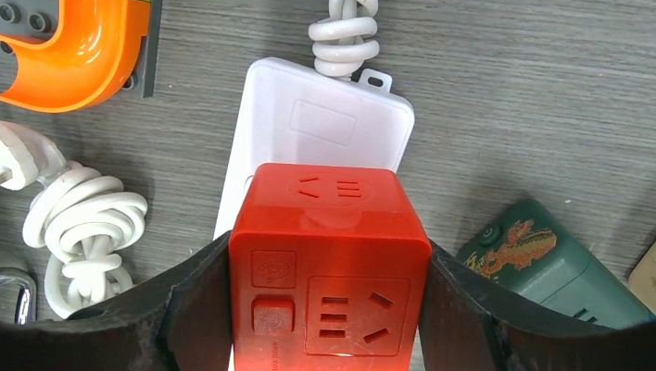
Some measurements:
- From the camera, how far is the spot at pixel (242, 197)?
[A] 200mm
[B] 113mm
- A
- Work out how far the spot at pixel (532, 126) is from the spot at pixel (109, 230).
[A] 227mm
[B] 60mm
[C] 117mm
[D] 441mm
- A
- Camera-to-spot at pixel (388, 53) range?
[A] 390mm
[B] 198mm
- B
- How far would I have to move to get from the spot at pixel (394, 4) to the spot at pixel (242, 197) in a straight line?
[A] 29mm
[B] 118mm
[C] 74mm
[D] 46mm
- B
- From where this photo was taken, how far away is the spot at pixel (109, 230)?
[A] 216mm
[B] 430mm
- A
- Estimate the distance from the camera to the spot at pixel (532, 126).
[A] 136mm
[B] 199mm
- B
